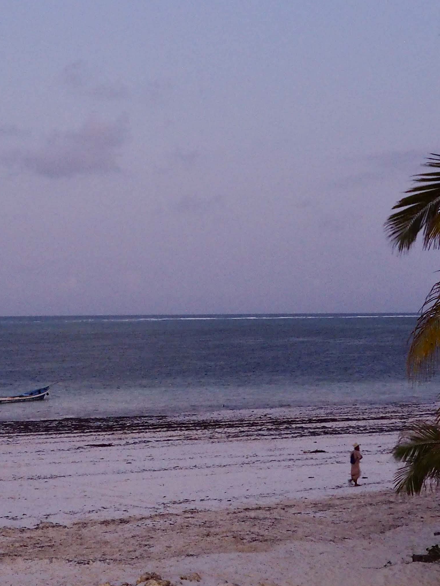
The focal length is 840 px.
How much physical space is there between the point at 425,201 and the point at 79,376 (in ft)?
188

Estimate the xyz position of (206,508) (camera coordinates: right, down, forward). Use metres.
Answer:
(-0.34, 5.28, 20.59)

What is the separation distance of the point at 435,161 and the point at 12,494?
1825 cm

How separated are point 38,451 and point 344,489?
1139cm

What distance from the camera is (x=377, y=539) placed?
54.7ft

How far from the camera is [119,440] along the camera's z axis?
32175 mm

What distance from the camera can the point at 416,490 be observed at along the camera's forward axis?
12631 mm

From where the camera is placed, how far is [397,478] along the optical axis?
16732mm

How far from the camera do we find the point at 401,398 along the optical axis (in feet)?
166

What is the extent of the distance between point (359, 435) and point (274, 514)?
14.9 metres

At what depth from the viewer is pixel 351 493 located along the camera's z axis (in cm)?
2244

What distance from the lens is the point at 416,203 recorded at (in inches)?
280

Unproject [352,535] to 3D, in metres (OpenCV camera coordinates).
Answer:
(2.70, 5.00, 17.50)

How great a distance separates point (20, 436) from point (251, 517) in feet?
53.0

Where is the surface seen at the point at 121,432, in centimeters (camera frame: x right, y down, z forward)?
(-409, 581, 3463)

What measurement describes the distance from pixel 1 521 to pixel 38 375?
4458cm

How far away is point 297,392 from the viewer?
176 feet

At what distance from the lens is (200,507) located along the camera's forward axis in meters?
20.7
